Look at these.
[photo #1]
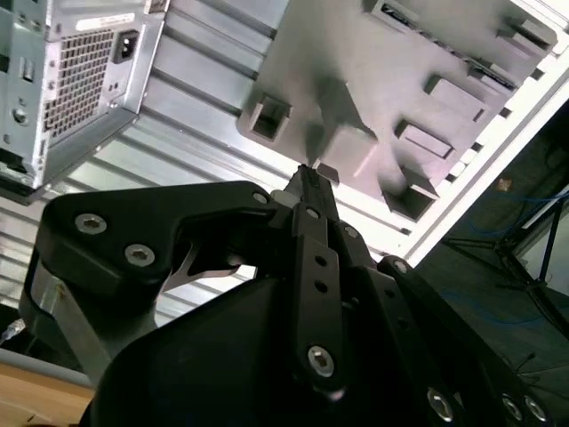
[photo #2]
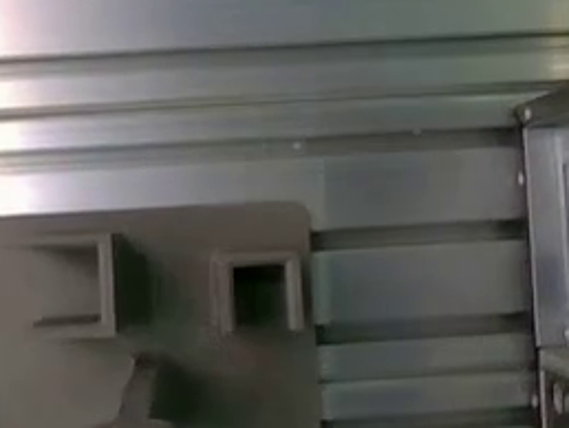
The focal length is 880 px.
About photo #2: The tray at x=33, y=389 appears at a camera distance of 14 inches.
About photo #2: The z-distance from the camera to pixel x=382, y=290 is 15 inches.
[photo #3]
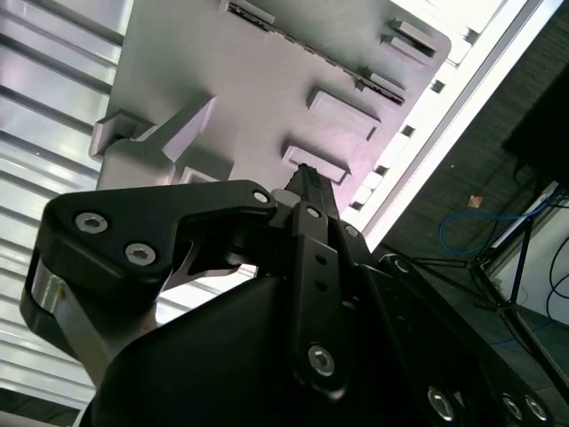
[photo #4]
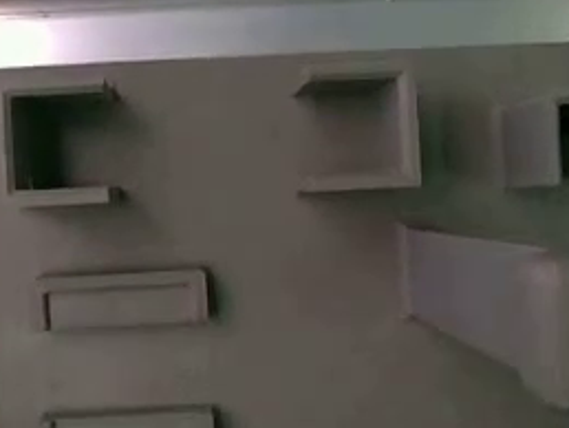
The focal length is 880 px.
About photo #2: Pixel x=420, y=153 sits 15 inches from the camera.
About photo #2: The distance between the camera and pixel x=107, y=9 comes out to 14 inches.
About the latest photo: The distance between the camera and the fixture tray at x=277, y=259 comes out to 12 inches.
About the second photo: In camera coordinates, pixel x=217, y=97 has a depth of 14 inches.
